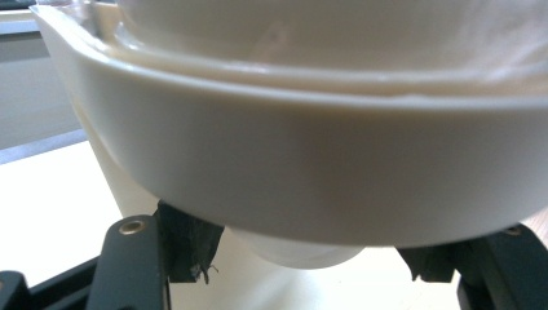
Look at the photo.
Q: Farther one, the spot at (x=269, y=269) or the spot at (x=184, y=237)?
A: the spot at (x=269, y=269)
Q: Can you tell how far the spot at (x=352, y=264) is from the camera?
A: 21.9 centimeters
Q: Out of the spot at (x=43, y=243) and the spot at (x=388, y=286), which one is the farther away?
A: the spot at (x=43, y=243)
Q: Is the camera more than 10 centimeters away from the spot at (x=415, y=295)?
A: yes
Q: please estimate depth for the spot at (x=75, y=229)
A: 26.6 centimeters
Q: I want to know how far the spot at (x=43, y=243) is from the spot at (x=352, y=264).
A: 27.4 centimeters
